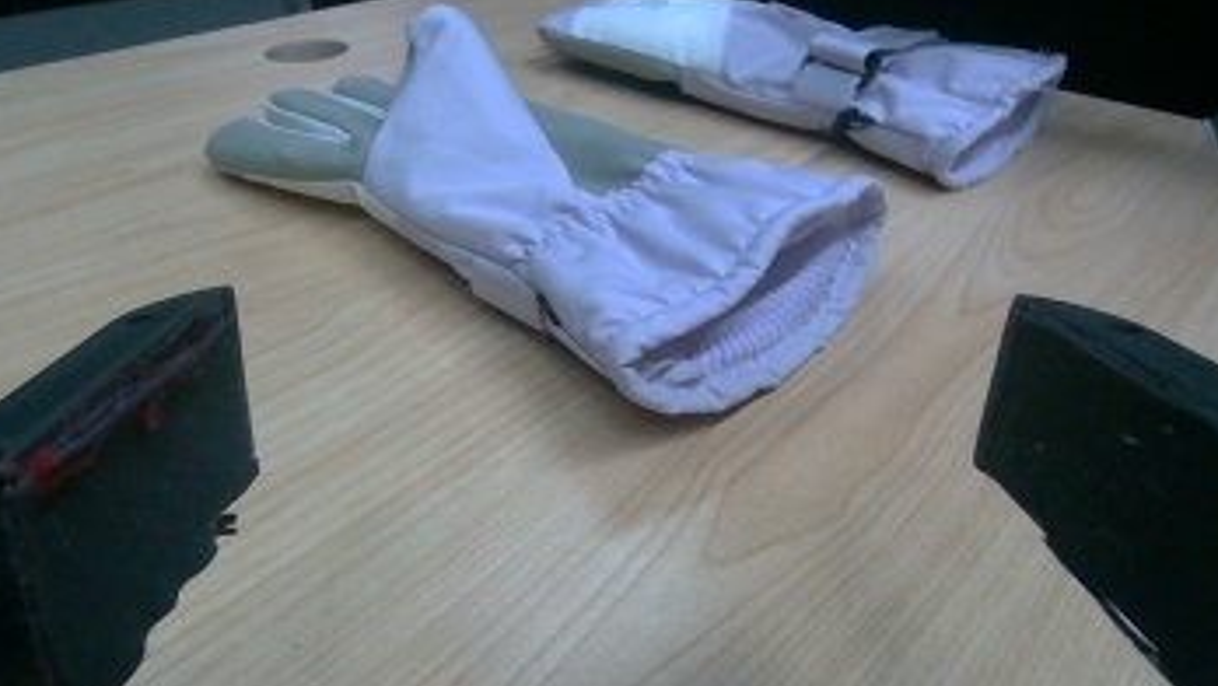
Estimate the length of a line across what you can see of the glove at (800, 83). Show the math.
True span ≈ 23.8 cm
Opposite edges: (539, 34), (1034, 128)
Span in the image = √((1034 - 539)² + (128 - 34)²) = 504 px
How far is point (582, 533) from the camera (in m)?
0.162
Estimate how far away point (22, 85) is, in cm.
41.3
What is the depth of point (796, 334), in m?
0.207
